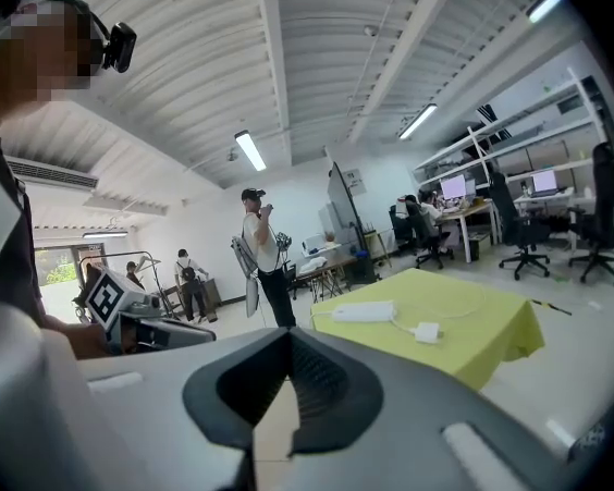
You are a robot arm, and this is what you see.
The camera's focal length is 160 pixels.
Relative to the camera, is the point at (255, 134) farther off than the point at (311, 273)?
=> Yes
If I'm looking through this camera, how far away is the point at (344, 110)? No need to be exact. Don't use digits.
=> Two hundred thirty-nine centimetres
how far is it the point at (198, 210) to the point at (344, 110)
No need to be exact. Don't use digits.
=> Three hundred eighty-six centimetres
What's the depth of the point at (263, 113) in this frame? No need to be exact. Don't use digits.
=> One hundred ninety-four centimetres
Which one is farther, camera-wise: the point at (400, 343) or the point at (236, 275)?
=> The point at (236, 275)
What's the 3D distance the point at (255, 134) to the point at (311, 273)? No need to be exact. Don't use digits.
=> Two hundred forty-one centimetres
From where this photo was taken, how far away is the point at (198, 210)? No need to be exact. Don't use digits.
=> Three hundred fifty-four centimetres
